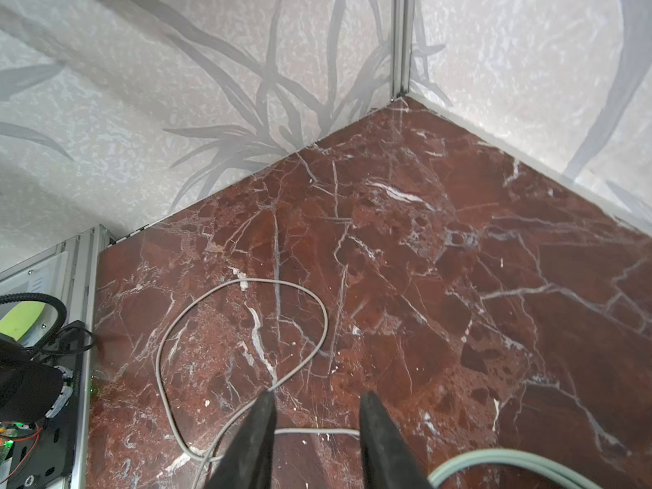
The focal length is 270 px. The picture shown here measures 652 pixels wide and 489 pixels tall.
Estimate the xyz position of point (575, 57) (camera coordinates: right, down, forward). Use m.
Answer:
(0.321, -0.226, 0.373)

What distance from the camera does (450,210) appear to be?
42.2 centimetres

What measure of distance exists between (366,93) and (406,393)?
1.968 feet

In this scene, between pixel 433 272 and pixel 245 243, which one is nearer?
pixel 433 272

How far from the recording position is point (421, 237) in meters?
0.403

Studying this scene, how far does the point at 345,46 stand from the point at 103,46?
1.380ft

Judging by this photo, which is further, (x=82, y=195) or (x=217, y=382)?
(x=82, y=195)

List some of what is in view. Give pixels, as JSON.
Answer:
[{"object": "thin cable", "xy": [313, 431]}]

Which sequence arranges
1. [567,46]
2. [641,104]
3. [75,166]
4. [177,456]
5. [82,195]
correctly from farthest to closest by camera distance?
[82,195]
[75,166]
[567,46]
[641,104]
[177,456]

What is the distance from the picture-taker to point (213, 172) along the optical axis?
0.601m

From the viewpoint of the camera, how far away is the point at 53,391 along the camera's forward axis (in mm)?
331

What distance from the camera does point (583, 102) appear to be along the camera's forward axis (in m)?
0.386

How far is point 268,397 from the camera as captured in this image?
0.091 meters

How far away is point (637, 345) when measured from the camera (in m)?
0.289

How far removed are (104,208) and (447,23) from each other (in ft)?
2.403

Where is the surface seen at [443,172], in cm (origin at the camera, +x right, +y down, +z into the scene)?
(19.5, -11.2, 47.0)

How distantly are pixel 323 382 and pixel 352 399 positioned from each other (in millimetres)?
36

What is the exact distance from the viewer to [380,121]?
58.6cm
